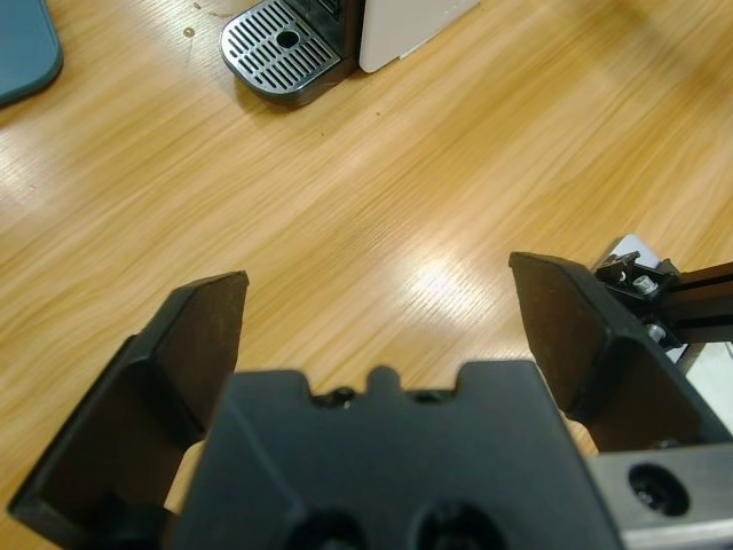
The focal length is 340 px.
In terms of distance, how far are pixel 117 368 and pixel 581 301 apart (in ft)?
0.35

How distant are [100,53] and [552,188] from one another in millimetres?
419

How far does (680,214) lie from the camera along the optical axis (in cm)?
34.4

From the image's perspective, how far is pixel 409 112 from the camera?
12.41 inches

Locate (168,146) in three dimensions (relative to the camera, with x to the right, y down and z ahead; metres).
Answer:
(-0.167, -0.123, 0.276)

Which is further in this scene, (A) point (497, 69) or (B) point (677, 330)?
(A) point (497, 69)

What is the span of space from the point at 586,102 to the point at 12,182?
0.52 metres

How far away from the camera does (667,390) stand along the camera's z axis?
65 mm

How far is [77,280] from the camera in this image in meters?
0.25

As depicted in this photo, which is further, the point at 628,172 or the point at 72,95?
the point at 628,172

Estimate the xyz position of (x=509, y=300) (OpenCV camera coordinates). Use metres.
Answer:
(0.119, 0.003, 0.299)

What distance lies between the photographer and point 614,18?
1.239 feet

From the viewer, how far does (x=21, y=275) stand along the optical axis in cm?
24.3

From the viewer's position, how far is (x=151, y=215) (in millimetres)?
265

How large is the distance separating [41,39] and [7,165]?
0.12 metres

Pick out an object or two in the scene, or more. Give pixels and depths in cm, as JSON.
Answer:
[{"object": "grate", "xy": [281, 48], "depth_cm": 27.8}]

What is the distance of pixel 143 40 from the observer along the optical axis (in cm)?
28.7
